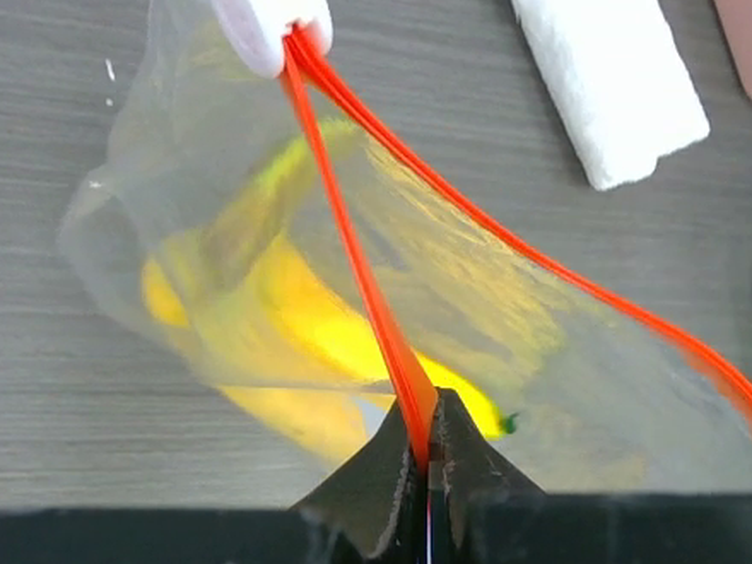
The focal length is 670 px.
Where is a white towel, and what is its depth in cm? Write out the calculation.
Location: (599, 33)
Endpoints: (534, 56), (659, 8)
Span in the image = √((659 − 534)² + (56 − 8)²) = 134 px
Real span ≈ 7.8 cm
Distance = focal length × real span / span in the image = 670 × 7.8 / 134 = 39.0 cm
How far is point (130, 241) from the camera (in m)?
0.354
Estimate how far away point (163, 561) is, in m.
0.032
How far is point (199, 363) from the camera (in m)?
0.357
